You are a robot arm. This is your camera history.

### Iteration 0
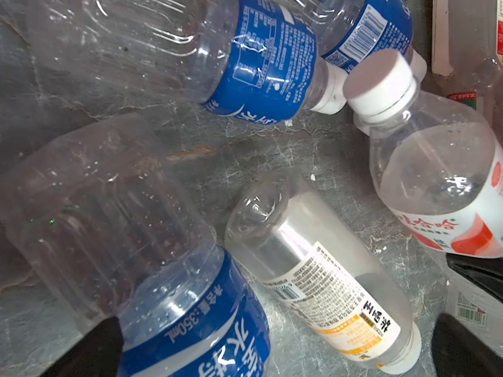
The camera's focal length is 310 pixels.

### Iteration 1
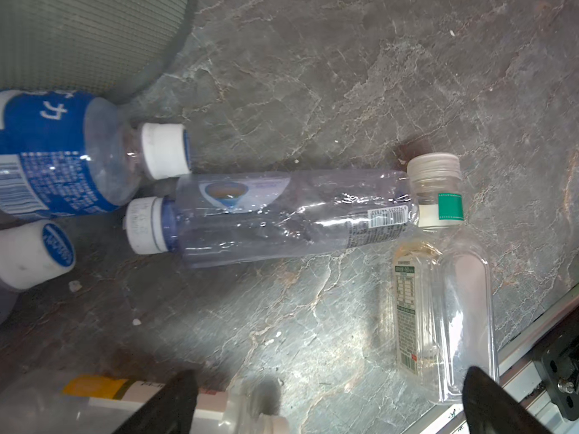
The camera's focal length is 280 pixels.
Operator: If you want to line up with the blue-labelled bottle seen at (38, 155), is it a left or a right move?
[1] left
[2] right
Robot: 1
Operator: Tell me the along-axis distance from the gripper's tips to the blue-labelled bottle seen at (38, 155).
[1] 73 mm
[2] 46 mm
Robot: 1
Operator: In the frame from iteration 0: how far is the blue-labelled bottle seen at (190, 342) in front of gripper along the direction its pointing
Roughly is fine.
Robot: 15 mm.
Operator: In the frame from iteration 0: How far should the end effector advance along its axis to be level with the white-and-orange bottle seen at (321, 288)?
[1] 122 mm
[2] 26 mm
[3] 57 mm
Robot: 3
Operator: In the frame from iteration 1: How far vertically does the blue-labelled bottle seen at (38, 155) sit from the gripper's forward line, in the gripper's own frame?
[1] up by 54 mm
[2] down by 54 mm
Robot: 1
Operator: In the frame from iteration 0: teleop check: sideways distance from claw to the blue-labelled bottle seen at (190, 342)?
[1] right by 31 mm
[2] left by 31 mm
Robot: 2
